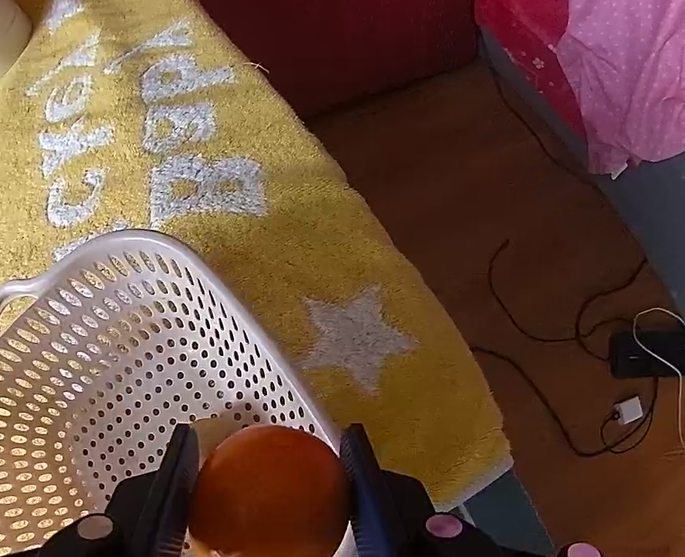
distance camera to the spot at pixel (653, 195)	82.3 centimetres
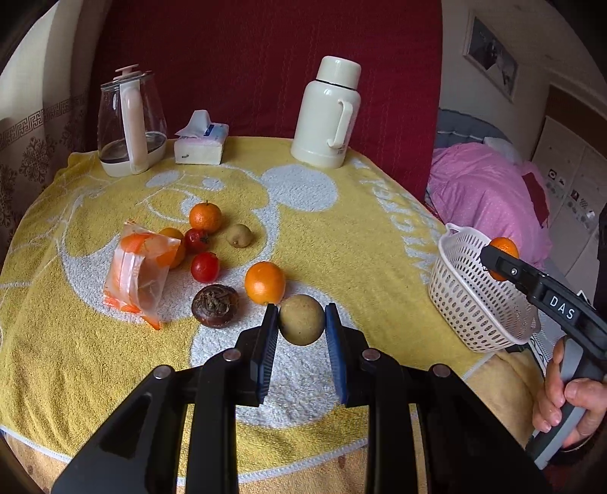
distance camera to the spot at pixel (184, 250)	22.4 centimetres
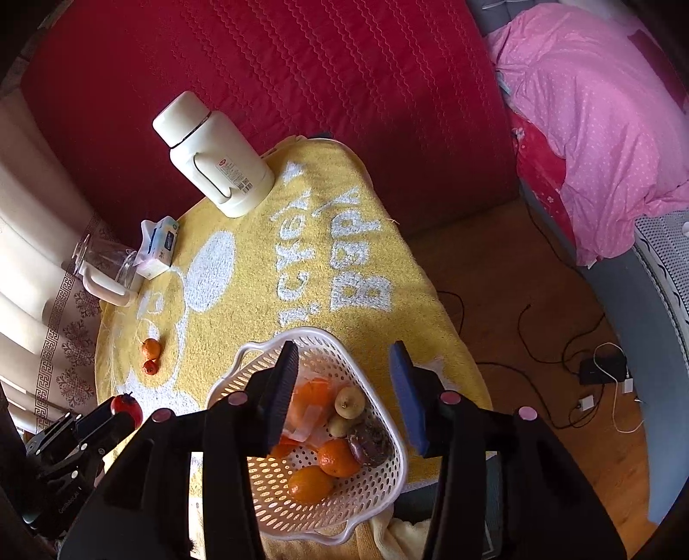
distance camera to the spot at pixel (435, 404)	7.7 centimetres
